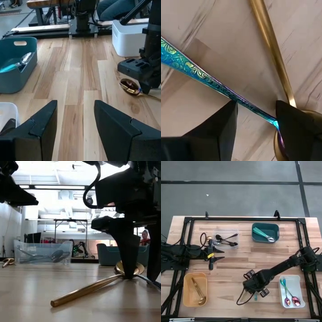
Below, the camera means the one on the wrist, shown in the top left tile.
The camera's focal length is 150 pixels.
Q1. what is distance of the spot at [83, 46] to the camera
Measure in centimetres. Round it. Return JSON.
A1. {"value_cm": 57}

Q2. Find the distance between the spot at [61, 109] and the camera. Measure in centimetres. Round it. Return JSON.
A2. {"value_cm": 33}

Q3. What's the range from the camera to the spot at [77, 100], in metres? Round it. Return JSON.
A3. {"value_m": 0.35}

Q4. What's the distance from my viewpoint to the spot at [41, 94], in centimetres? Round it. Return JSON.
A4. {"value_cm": 37}

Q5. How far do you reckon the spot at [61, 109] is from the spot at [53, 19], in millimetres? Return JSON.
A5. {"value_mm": 2520}

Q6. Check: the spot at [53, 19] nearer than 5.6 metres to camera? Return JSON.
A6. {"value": true}

